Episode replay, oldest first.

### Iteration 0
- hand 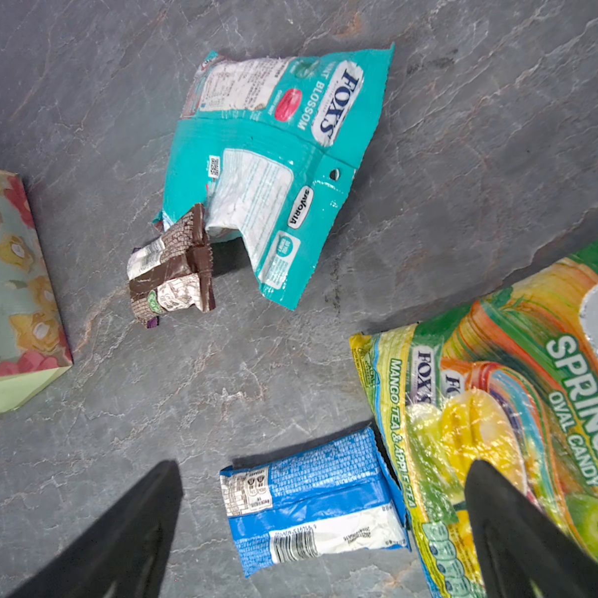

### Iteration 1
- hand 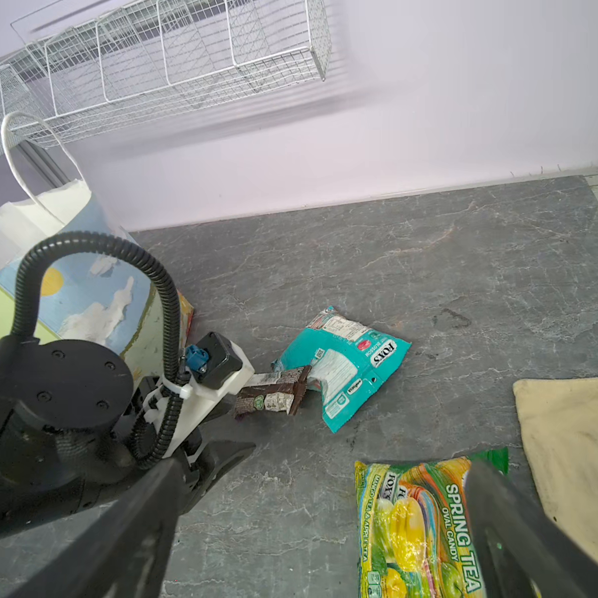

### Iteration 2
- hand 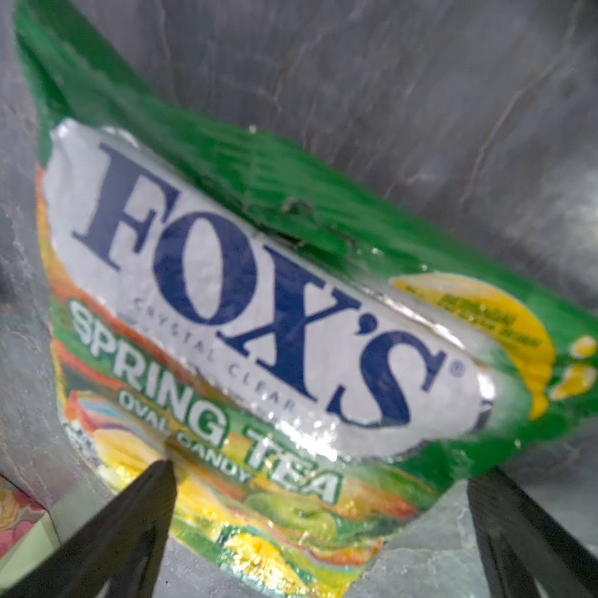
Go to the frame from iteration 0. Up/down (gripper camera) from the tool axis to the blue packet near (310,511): Down
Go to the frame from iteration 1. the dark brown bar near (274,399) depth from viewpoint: 15.7 inches
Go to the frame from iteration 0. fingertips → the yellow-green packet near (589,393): 4.5 inches
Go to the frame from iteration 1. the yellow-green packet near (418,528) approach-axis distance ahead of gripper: 4.4 inches
